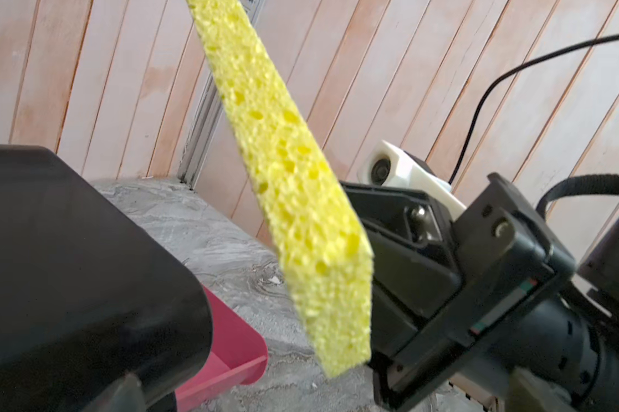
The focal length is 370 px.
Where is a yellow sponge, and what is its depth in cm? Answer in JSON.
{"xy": [315, 226], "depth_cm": 7.3}
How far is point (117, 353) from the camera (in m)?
0.154
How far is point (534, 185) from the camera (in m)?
0.598
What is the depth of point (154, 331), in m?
0.171
